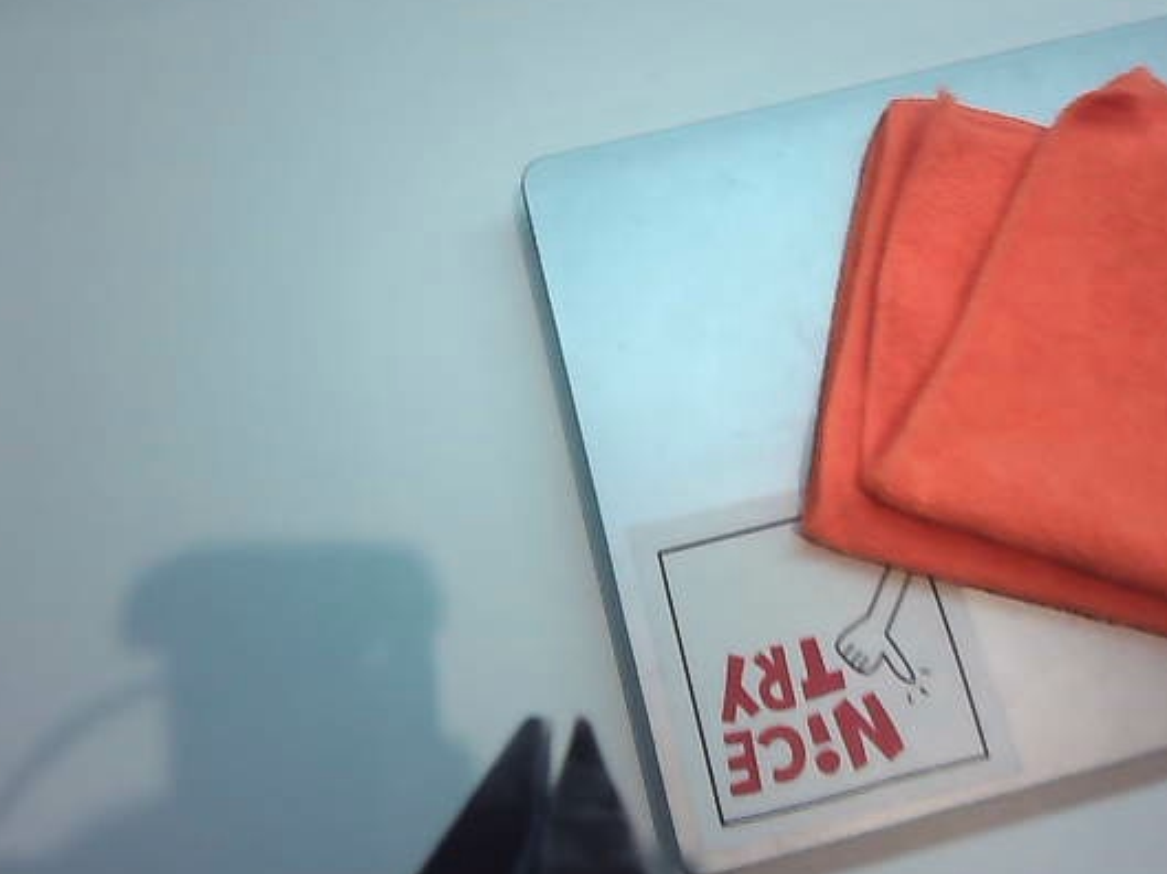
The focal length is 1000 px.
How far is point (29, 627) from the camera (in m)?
0.31
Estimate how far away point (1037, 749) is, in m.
0.28
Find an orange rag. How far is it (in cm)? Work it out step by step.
Location: (1084, 382)
Edge pixels: (1065, 607), (1158, 83)
Span in the image = sqrt((1158 - 1065)**2 + (607 - 83)**2) = 532 px
Physical span ~ 16.8 cm
Depth = focal length * physical span / span in the image = 1000 * 16.8 / 532 = 31.6 cm
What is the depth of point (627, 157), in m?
0.34
